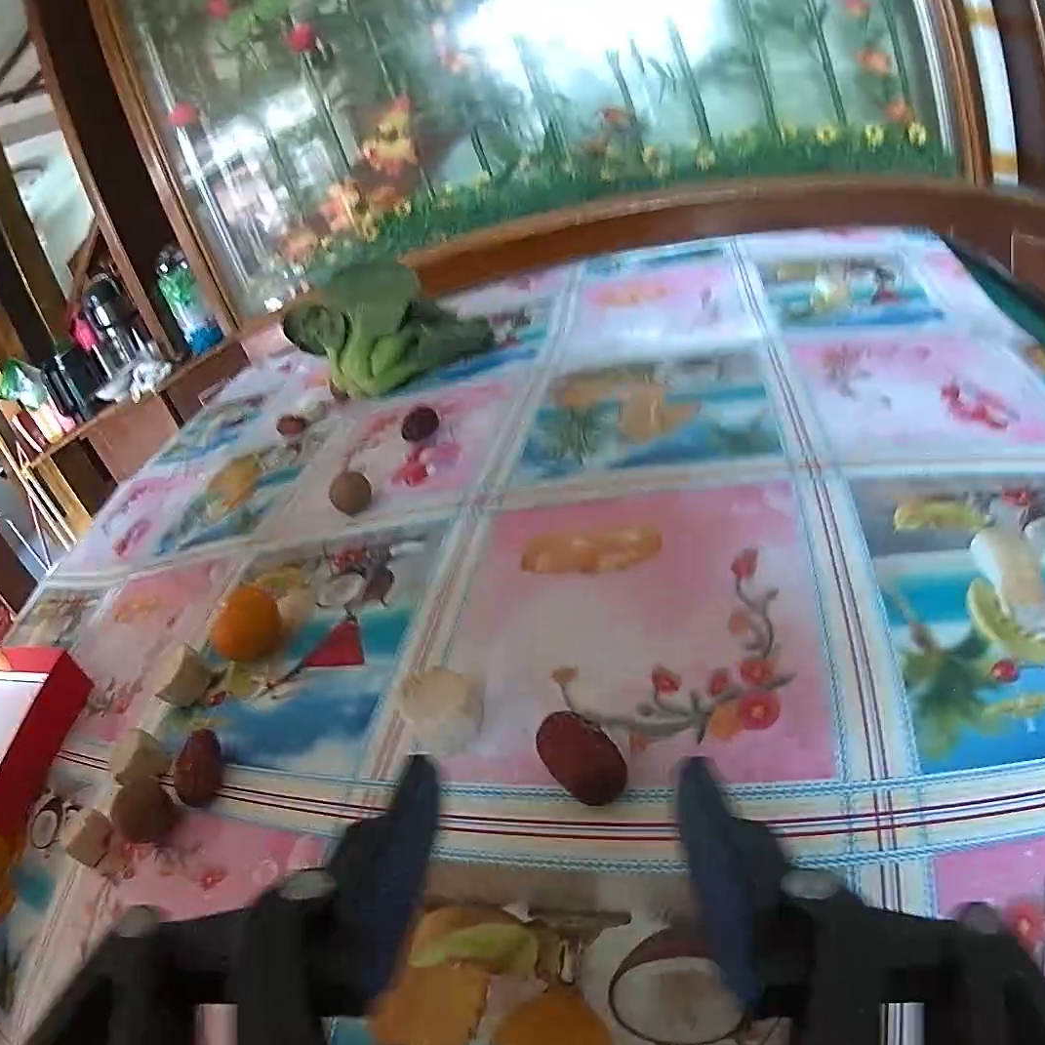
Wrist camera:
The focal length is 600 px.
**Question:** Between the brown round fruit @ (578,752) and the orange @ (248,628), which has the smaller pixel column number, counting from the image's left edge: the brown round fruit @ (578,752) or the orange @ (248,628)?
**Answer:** the orange

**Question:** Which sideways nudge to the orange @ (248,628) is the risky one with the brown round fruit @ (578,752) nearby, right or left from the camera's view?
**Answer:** right

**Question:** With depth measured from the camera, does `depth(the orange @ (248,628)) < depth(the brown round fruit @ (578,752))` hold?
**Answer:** no

